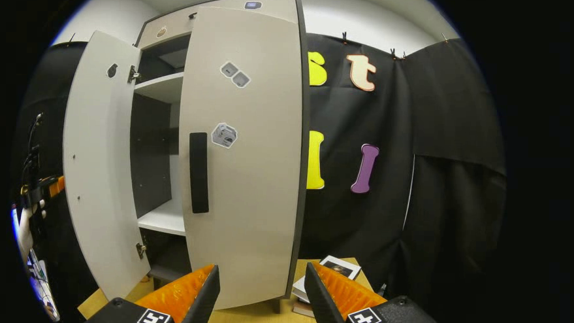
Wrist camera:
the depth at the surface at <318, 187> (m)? 1.028 m
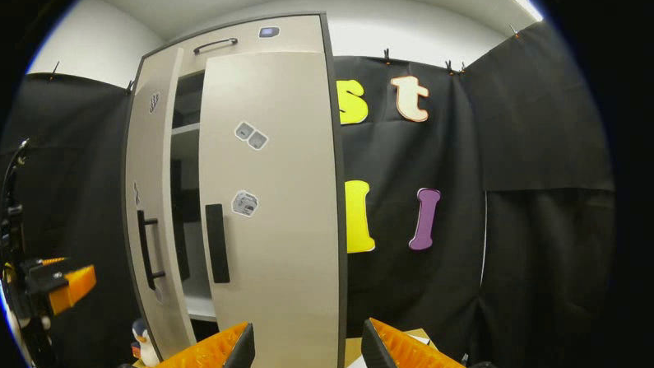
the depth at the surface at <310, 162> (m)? 0.442 m
